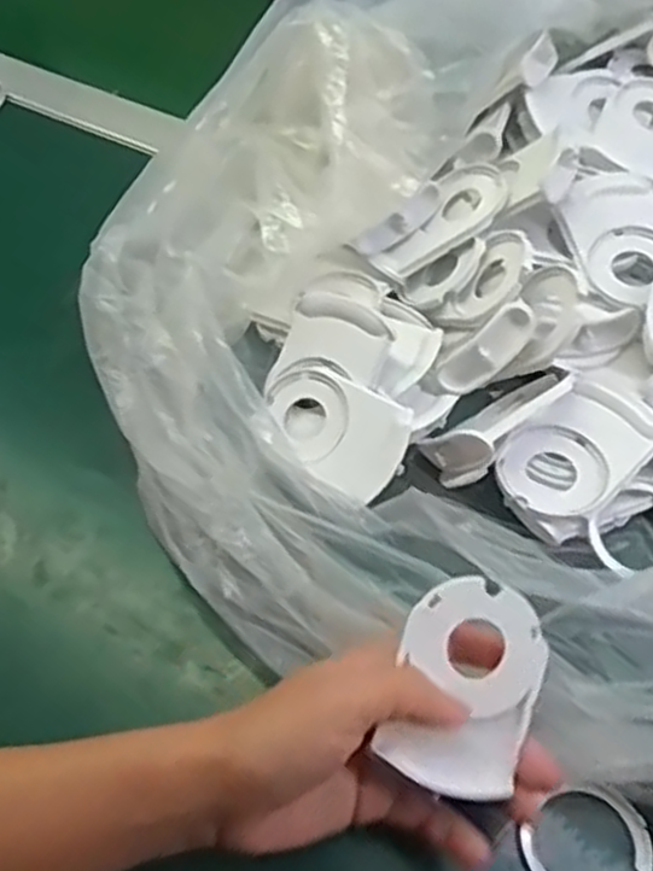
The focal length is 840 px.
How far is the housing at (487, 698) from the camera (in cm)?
33.4
